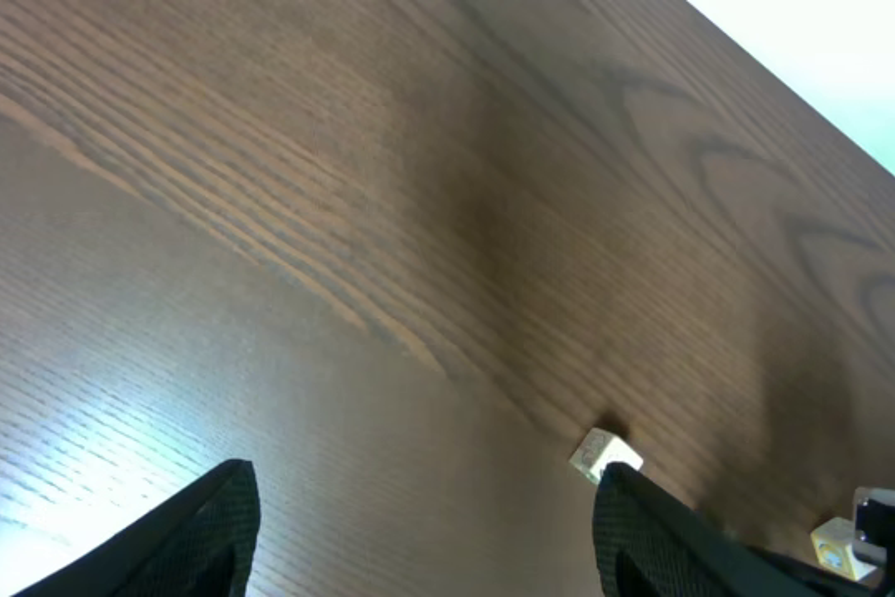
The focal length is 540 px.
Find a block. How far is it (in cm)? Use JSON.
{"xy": [604, 448], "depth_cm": 36.2}
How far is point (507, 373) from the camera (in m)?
0.376
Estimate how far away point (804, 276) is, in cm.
44.5
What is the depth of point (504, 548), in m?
0.371
